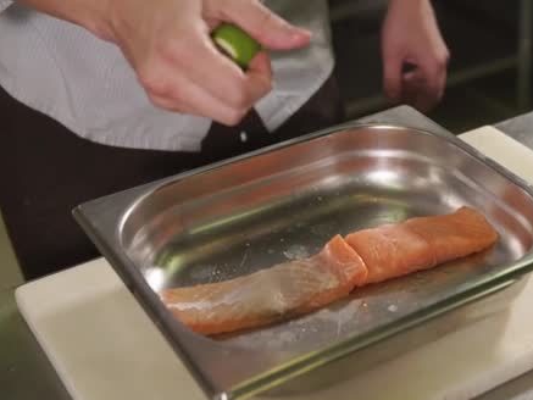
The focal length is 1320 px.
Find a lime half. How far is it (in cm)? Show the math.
Pixel: (236, 44)
Endpoints: (215, 28), (253, 57)
Span in pixels = sqrt((253 - 215)^2 + (57 - 28)^2) = 48 px
Physical span ≈ 3.4 cm
Depth = focal length * physical span / span in pixels = 1320 * 3.4 / 48 = 93.5 cm
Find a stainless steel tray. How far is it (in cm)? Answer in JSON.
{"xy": [312, 214], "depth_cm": 107.9}
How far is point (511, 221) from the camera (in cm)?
102.3
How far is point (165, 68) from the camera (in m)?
0.932
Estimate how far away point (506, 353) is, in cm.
94.8
